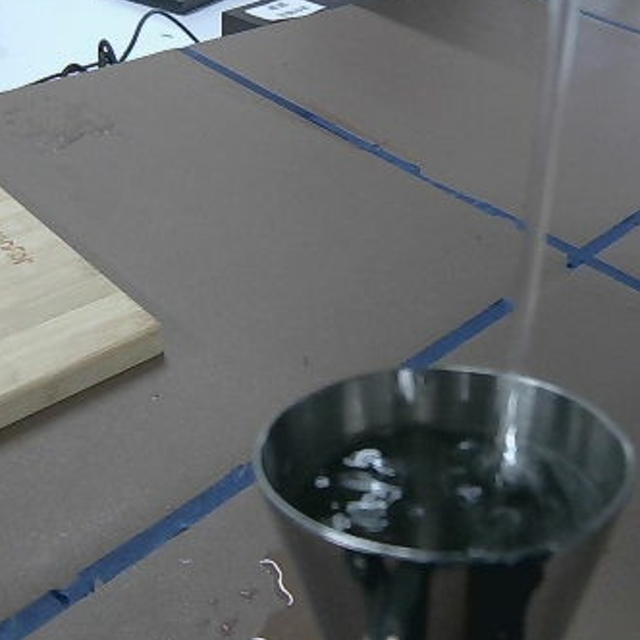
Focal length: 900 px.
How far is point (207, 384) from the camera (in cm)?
41.7
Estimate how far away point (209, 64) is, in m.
0.730
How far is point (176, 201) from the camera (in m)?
0.550
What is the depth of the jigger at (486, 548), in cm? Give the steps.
Real span: about 3.7 cm
Edges: (288, 548), (602, 548)
Span in pixels = 602 - 288 = 314 px
Depth = focal length * real span / span in pixels = 900 * 3.7 / 314 = 10.6 cm
